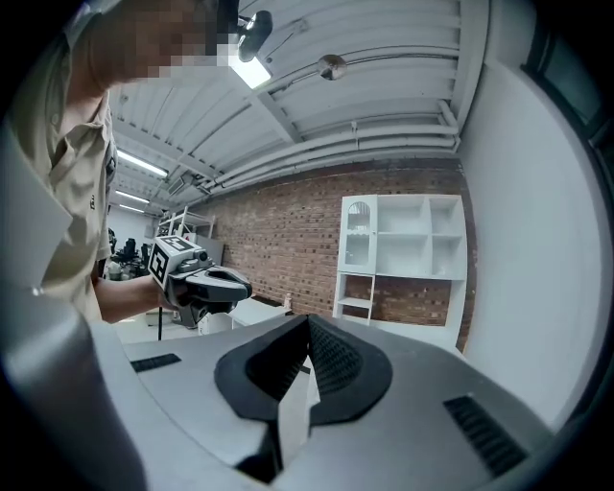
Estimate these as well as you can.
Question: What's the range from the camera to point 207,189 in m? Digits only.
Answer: 2.73

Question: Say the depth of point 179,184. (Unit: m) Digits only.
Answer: 2.59

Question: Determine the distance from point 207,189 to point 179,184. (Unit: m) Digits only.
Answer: 0.80

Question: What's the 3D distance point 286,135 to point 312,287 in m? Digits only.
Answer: 1.89

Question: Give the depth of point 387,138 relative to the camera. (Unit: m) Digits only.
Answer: 1.23

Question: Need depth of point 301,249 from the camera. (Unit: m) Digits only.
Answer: 1.80

